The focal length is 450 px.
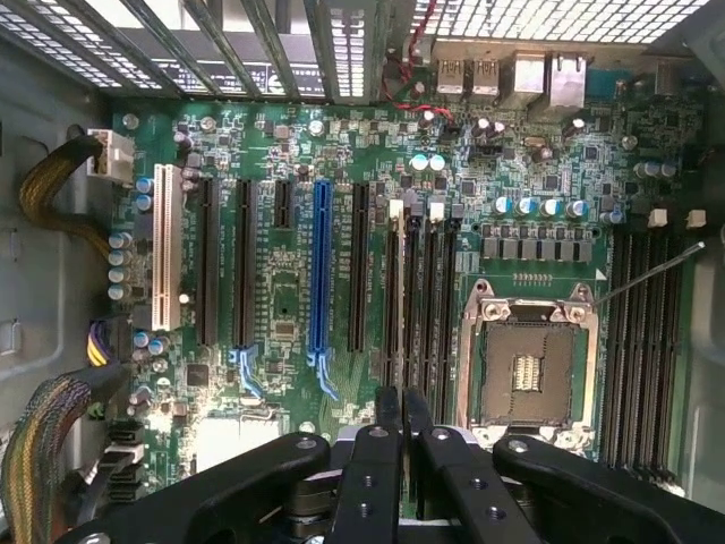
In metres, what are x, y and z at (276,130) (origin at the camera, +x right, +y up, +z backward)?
(-0.045, 0.077, -0.235)

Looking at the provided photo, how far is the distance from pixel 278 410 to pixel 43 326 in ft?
0.392

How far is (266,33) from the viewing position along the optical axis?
6.53 inches

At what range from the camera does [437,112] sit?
0.766ft

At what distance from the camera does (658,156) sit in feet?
0.787

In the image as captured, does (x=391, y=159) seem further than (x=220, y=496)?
Yes

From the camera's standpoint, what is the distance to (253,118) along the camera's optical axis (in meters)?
0.236

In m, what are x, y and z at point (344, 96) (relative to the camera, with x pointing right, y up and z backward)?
(-0.008, 0.091, -0.225)

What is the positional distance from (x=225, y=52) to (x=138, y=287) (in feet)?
0.425

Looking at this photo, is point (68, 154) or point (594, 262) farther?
point (594, 262)

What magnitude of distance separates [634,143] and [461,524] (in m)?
0.236

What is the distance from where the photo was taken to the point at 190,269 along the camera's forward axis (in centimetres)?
23.8

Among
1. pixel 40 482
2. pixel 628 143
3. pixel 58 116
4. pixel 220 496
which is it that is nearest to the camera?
pixel 220 496

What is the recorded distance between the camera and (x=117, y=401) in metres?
0.229

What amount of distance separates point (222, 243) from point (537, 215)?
170 mm

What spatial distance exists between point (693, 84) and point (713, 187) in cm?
5.5

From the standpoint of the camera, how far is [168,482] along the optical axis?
0.245m

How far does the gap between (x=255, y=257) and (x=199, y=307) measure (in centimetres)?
3.8

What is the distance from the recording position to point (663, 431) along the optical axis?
0.801 ft

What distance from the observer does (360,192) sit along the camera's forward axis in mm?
230

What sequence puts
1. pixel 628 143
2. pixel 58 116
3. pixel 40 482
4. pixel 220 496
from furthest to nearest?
pixel 628 143, pixel 58 116, pixel 40 482, pixel 220 496

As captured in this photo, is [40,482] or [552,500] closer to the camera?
[552,500]

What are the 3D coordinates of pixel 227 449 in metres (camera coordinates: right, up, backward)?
(-0.073, -0.093, -0.241)
